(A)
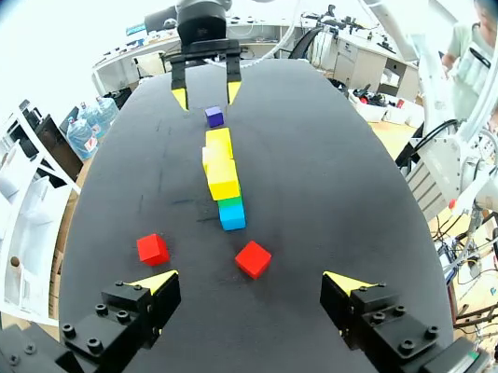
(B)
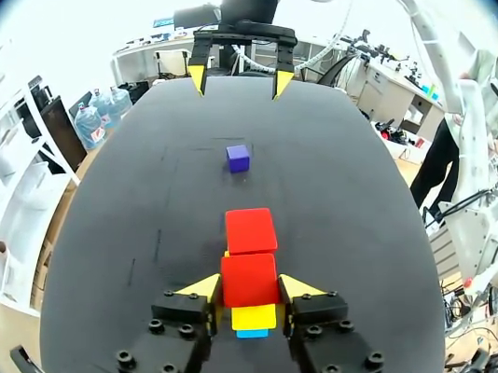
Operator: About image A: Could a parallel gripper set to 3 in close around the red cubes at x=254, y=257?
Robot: Yes.
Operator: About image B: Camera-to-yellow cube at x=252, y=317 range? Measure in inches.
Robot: Approximately 4.6 in.
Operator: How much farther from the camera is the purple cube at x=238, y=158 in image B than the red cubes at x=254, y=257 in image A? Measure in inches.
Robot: 3.0 in.
